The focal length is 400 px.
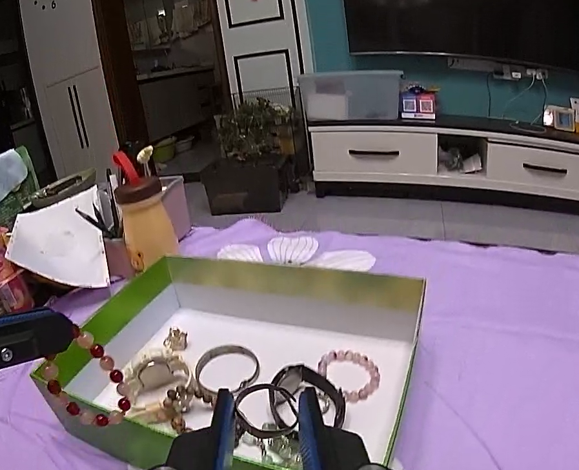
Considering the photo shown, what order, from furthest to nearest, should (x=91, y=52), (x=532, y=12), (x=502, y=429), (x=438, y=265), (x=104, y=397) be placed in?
(x=91, y=52) → (x=532, y=12) → (x=438, y=265) → (x=104, y=397) → (x=502, y=429)

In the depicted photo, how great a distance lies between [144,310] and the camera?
1.285 ft

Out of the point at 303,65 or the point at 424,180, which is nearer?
the point at 424,180

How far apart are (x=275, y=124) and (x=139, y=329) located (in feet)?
5.871

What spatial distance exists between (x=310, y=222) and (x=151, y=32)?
3.372 m

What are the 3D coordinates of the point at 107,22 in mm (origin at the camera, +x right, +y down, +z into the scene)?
(-1203, -1524, 2258)

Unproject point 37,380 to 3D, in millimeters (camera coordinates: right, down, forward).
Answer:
(-198, 107, 250)

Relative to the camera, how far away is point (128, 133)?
2621mm

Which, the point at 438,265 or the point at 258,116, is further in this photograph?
the point at 258,116

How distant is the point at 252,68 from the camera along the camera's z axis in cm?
211.1

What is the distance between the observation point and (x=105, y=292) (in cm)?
50.4

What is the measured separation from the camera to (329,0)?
183.6 cm

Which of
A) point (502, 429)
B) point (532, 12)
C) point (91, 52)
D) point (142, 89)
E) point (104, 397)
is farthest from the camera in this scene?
point (142, 89)

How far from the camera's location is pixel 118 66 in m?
2.440

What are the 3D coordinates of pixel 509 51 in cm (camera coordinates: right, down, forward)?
(109.6, -96.9, 162.5)

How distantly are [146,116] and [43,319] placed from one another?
10.540 feet

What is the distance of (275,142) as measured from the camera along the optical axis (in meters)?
2.088

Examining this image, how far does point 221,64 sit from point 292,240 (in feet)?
6.228

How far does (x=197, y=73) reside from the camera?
3.689 m

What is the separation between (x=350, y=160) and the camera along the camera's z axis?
1877mm

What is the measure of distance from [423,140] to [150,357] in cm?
168.4

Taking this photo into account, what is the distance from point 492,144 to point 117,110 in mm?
2317

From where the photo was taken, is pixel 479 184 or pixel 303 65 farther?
pixel 303 65
